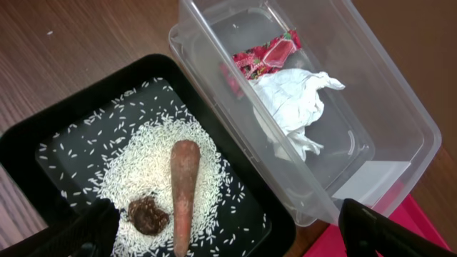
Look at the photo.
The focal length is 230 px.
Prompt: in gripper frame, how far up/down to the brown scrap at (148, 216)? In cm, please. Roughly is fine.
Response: down 12cm

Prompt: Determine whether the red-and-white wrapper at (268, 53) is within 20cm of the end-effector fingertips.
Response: no

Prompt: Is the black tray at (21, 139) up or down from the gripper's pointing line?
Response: down

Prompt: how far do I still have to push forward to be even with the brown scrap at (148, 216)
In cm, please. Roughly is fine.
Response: approx. 11cm

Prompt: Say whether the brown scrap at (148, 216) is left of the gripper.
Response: yes

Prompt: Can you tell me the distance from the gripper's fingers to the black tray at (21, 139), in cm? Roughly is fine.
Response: approx. 24cm

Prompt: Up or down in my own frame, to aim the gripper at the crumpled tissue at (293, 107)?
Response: down

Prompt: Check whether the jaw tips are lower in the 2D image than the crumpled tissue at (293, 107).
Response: yes

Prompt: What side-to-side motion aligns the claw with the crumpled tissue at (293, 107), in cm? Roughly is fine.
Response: right 9cm

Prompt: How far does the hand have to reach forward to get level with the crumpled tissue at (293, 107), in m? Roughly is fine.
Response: approx. 0.22m

